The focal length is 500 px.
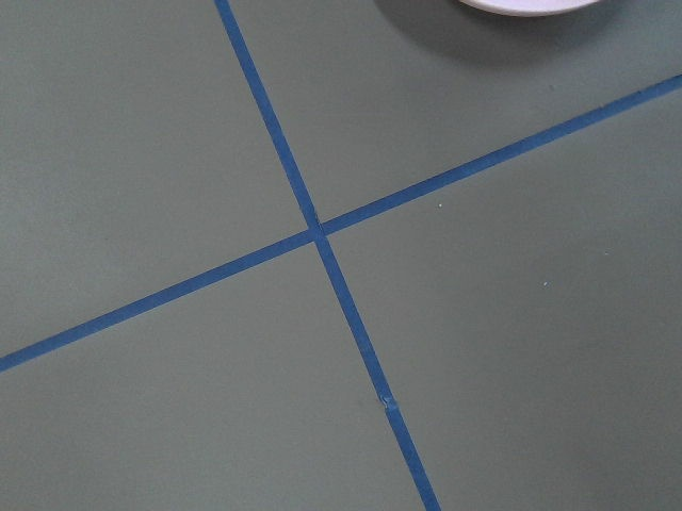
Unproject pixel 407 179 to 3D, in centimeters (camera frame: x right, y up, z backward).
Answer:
(5.0, 5.9, -37.1)

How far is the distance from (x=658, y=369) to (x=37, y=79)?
0.517 meters

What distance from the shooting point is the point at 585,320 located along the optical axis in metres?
0.360

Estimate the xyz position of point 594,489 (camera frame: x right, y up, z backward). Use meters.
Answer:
(0.180, -0.165, -0.353)

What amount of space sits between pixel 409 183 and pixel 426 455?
0.199 metres

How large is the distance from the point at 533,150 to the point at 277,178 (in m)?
0.193

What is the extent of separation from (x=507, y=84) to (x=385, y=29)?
10.2cm

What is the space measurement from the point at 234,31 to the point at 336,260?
0.195 m

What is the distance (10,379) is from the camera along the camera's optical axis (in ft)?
1.215

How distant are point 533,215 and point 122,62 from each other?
1.102 feet

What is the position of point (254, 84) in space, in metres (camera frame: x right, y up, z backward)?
(-0.067, 0.133, -0.380)

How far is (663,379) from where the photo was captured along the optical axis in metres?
0.356

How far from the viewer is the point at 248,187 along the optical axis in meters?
0.375

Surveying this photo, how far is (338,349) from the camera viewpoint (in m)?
0.365

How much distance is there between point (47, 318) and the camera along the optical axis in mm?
373

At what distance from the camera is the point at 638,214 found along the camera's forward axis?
1.196 ft

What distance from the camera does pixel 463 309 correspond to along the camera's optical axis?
0.364m

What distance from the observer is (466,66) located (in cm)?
37.6
